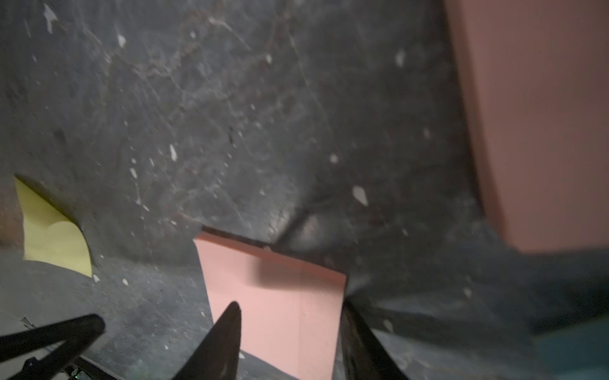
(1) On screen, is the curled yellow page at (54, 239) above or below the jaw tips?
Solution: above
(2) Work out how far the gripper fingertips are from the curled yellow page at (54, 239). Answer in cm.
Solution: 21.9
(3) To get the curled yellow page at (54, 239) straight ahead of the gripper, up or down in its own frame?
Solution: down
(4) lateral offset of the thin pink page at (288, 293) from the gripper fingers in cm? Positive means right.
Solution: -0.3
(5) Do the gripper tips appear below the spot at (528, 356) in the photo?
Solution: no
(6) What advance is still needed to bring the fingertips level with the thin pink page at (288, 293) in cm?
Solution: 1.0
